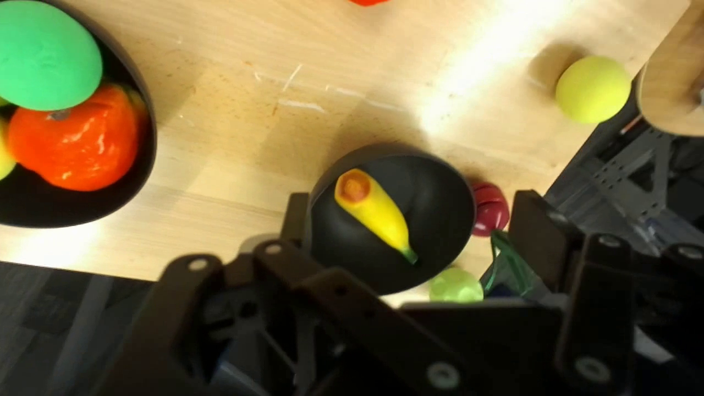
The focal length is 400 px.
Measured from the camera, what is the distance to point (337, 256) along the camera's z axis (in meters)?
0.41

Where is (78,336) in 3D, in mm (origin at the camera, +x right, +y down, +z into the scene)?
(-698, 347, 1028)

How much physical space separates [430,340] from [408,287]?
342 mm

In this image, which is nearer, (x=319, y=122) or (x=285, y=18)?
(x=285, y=18)

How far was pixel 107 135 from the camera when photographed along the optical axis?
0.893 feet

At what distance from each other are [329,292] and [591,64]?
379 millimetres

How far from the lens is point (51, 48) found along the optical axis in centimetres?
21.6

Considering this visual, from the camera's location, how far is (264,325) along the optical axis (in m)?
0.11

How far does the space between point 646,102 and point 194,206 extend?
24.11 inches

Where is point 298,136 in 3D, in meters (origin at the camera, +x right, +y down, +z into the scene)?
(-0.051, -0.059, 0.374)

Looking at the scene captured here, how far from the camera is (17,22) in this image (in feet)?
0.69

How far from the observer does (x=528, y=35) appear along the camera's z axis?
364mm

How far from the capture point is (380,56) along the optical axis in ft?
1.14

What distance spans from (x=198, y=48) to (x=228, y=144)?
85mm

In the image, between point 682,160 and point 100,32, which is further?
point 682,160

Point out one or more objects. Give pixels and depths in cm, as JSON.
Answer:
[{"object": "glossy red vegetable", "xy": [74, 141], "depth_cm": 26.6}, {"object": "yellow banana", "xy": [379, 212], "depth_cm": 36.4}]

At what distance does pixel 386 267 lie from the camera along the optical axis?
422mm
